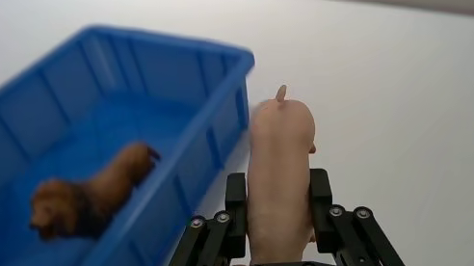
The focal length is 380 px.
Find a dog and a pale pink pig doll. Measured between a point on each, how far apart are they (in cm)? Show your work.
Dog: at (69, 209), depth ~ 21.5 cm
Pale pink pig doll: at (281, 122), depth ~ 17.0 cm
Difference in the image plane ~ 13.1 cm
Depth difference = 21.5 - 17.0 = 4.5 cm
Straight-line distance = sqrt(difference in the image plane**2 + depth difference**2) = sqrt(13.1**2 + 4.5**2) = 13.9 cm
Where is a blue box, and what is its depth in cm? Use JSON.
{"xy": [115, 87], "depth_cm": 38.9}
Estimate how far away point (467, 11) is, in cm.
46.1
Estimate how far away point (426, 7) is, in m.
0.481
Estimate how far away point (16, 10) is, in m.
0.560
